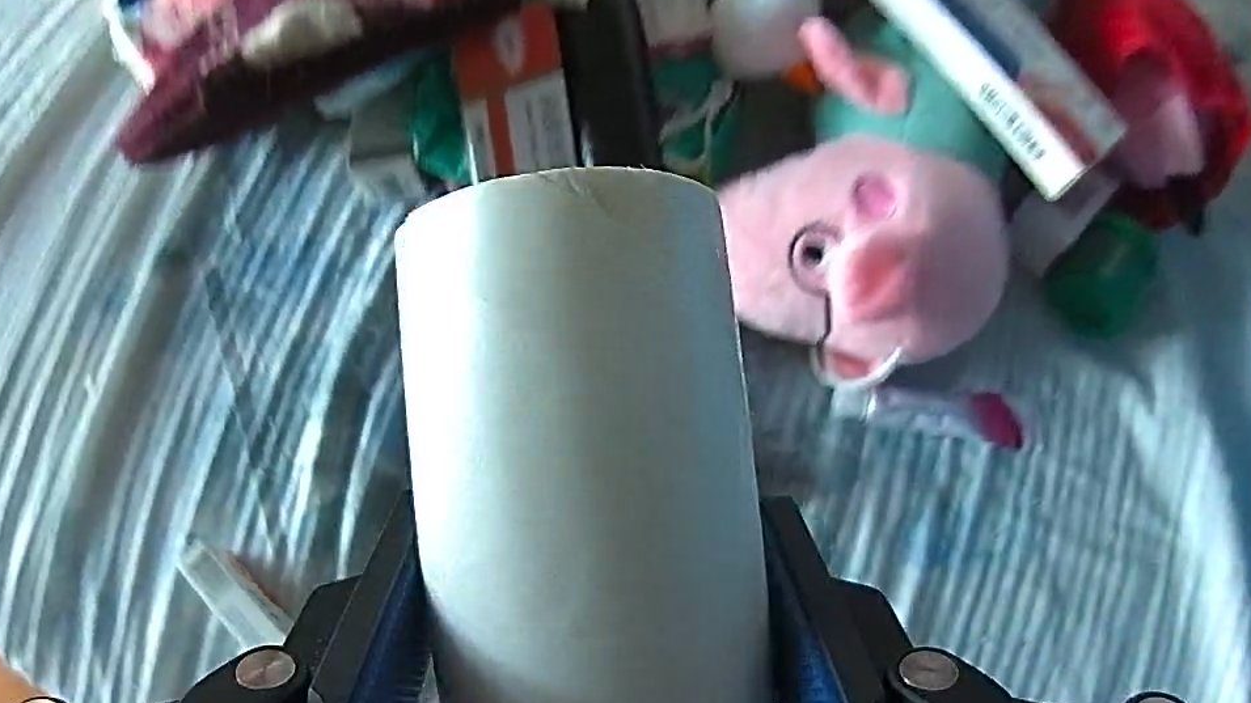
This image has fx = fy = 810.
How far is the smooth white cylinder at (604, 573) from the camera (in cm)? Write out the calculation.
True span ≈ 4.1 cm
Edge pixels: (428, 592), (763, 557)
Span in the image = sqrt((763 - 428)^2 + (592 - 557)^2) = 337 px
Depth = focal length * true span / span in the image = 810 * 4.1 / 337 = 9.9 cm
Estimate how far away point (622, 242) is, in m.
0.095
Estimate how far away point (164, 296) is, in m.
0.358
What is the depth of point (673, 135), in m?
0.338
